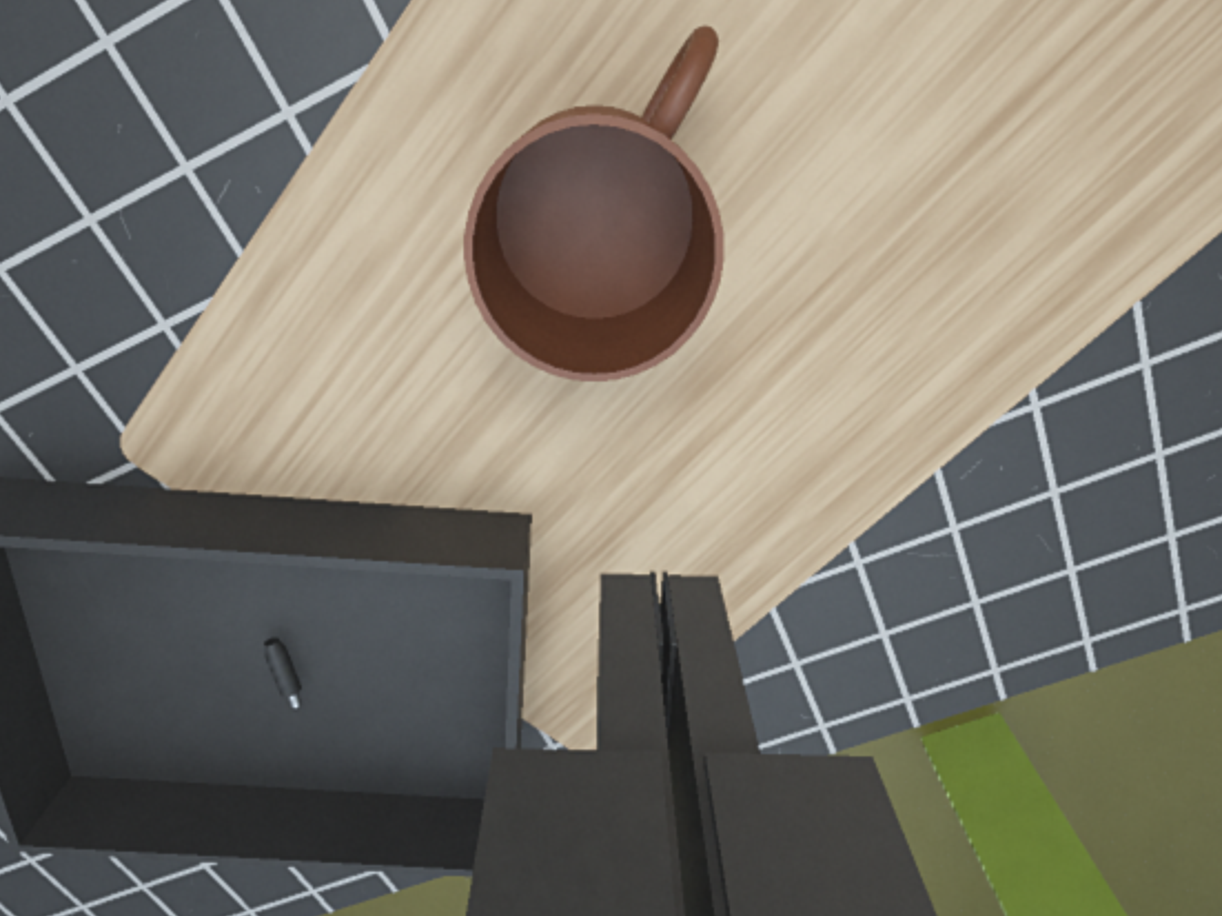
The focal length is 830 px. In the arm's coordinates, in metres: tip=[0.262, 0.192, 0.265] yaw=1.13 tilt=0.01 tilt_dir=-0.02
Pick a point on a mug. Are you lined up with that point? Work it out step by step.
Mug: pixel (599, 233)
Where the gripper would land: (616, 260)
Offset right in the picture ≈ -0.007 m
Offset up in the picture ≈ 0.011 m
Picture right, in the arm's axes = (cos(yaw), sin(yaw)) = (cos(1.13), sin(1.13)) = (0.427, 0.904)
Picture up, in the arm's axes = (-sin(yaw), cos(yaw)) = (-0.904, 0.427)
Move = offset right × picture right + offset up × picture up = -0.007 × (0.427, 0.904) + 0.011 × (-0.904, 0.427) = (-0.013, -0.002) m
New position = tip + move = (0.262, 0.192) + (-0.013, -0.002) = (0.249, 0.190) m
Length of the move = √((-0.013)² + (-0.002)²) = 0.013 m
Lined up (within 0.02 m)? 0.013 < 0.02, so yes
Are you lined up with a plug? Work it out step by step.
Plug: pixel (282, 670)
Where the gripper would land: (616, 260)
Offset right in the picture ≈ -0.178 m
Offset up in the picture ≈ -0.225 m
Picture right, in the arm's axes = (cos(yaw), sin(yaw)) = (cos(1.13), sin(1.13)) = (0.427, 0.904)
Picture up, in the arm's axes = (-sin(yaw), cos(yaw)) = (-0.904, 0.427)
Move = offset right × picture right + offset up × picture up = -0.178 × (0.427, 0.904) + (-0.225) × (-0.904, 0.427) = (0.127, -0.257) m
New position = tip + move = (0.262, 0.192) + (0.127, -0.257) = (0.389, -0.065) m
Length of the move = √(0.127² + (-0.257)²) = 0.287 m
Lined up (within 0.02 m)? 0.287 ≥ 0.02, so no
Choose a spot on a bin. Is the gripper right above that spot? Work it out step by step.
Bin: pixel (187, 688)
Where the gripper would land: (616, 260)
Offset right in the picture ≈ -0.240 m
Offset up in the picture ≈ -0.247 m
Picture right, in the arm's axes = (cos(yaw), sin(yaw)) = (cos(1.13), sin(1.13)) = (0.427, 0.904)
Picture up, in the arm's axes = (-sin(yaw), cos(yaw)) = (-0.904, 0.427)
Move = offset right × picture right + offset up × picture up = -0.240 × (0.427, 0.904) + (-0.247) × (-0.904, 0.427) = (0.121, -0.322) m
New position = tip + move = (0.262, 0.192) + (0.121, -0.322) = (0.383, -0.130) m
Length of the move = √(0.121² + (-0.322)²) = 0.344 m
Lined up (within 0.02 m)? 0.344 ≥ 0.02, so no
